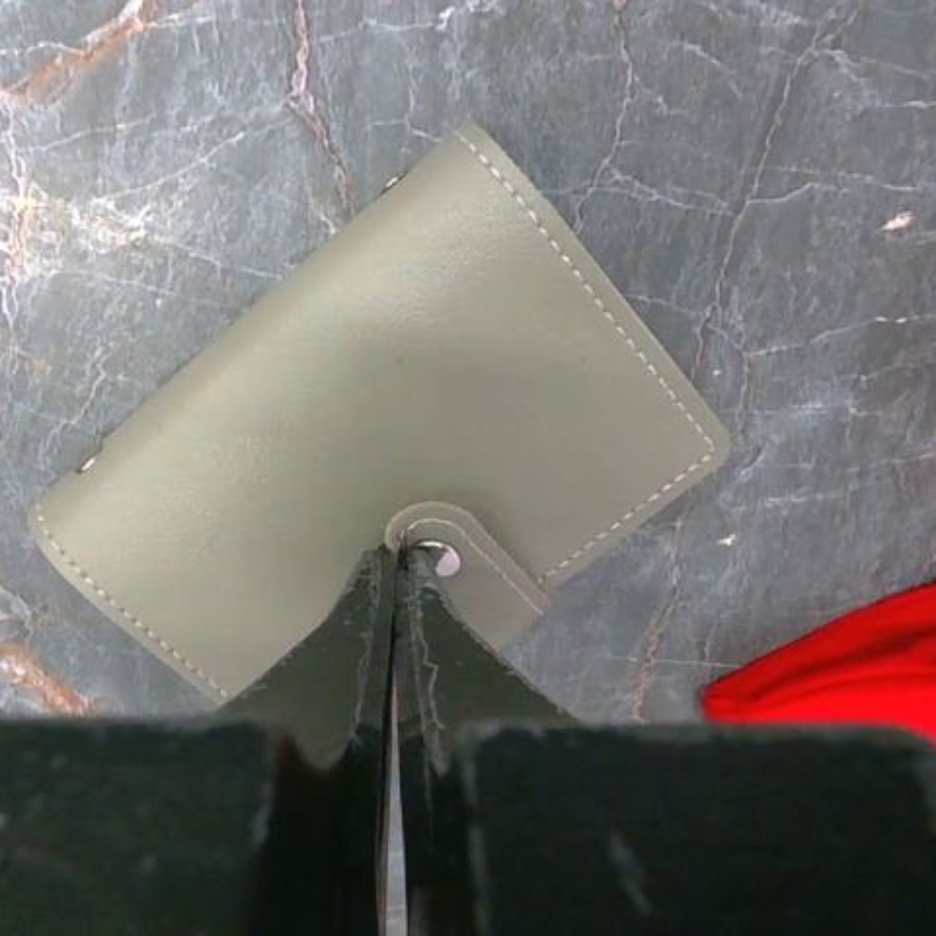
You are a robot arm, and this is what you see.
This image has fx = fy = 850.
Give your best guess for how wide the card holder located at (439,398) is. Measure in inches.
4.1 inches
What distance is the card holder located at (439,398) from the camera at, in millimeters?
145 millimeters
